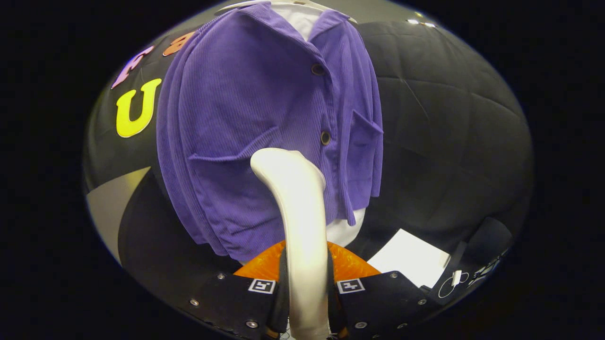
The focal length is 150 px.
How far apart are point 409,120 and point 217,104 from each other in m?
0.701

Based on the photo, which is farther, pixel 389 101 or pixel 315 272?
pixel 389 101

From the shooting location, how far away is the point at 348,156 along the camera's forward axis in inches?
10.37

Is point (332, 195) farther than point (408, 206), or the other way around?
point (408, 206)

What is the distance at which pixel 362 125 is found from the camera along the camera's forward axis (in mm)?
232

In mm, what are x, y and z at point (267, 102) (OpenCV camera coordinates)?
(-51, -111, 178)

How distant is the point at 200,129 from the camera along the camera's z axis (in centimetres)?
15.1

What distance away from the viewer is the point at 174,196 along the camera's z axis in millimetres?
167

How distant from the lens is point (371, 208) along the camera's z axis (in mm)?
831

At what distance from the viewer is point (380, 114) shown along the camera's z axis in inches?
11.19

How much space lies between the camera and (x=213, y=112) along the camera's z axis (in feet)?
0.499

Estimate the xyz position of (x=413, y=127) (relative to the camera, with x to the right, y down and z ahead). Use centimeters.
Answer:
(46.3, -24.1, 52.4)

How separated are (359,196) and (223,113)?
0.302 meters

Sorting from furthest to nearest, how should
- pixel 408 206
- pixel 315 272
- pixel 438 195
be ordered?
pixel 408 206 > pixel 438 195 > pixel 315 272

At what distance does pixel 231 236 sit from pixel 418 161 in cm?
72.2

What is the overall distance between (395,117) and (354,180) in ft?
1.742

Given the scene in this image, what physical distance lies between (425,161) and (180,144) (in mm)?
772

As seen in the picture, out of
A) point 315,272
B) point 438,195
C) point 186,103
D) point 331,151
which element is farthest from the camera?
point 438,195

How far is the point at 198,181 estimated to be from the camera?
167 millimetres

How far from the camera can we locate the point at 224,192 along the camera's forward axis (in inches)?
7.29

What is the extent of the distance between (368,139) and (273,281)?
27.0 centimetres

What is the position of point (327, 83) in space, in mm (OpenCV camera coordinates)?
(30, -157, 189)

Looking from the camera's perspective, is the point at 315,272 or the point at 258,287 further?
the point at 315,272
